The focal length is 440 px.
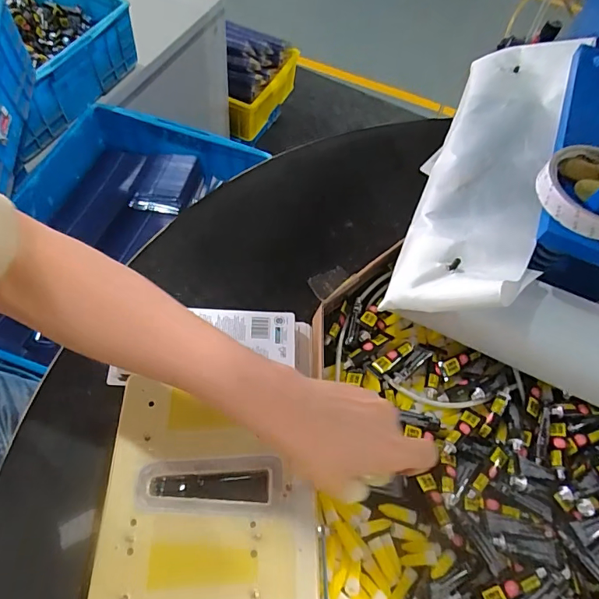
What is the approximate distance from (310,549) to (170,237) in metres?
0.353

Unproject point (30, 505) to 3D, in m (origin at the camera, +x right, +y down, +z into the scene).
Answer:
(-0.223, 0.170, 0.353)

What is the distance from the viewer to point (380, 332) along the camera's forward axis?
0.459 metres

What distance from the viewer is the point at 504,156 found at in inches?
20.68

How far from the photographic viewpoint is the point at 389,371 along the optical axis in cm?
44.1

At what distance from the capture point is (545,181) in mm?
384

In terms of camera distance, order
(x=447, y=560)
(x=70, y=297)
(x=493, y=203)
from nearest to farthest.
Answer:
(x=70, y=297) < (x=447, y=560) < (x=493, y=203)

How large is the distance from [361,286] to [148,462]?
28.6cm

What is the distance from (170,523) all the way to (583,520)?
346mm

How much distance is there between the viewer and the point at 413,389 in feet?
1.441

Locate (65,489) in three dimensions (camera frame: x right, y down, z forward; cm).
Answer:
(-19.9, 16.1, 36.2)

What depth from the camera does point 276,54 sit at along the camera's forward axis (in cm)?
155.3

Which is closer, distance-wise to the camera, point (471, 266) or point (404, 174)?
point (471, 266)

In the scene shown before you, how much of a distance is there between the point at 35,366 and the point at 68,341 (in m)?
0.359

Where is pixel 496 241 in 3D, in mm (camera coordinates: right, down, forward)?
(191, -57, 434)

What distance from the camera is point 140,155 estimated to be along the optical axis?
862mm

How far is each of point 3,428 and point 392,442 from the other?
1.295 feet

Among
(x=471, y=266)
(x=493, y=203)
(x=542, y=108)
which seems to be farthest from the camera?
(x=542, y=108)

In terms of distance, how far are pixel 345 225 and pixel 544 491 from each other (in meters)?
0.338

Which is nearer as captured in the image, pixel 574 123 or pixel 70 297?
pixel 70 297

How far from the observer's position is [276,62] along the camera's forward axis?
1.574 metres

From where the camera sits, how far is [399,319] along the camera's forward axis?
477 millimetres

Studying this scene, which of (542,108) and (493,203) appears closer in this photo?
(493,203)
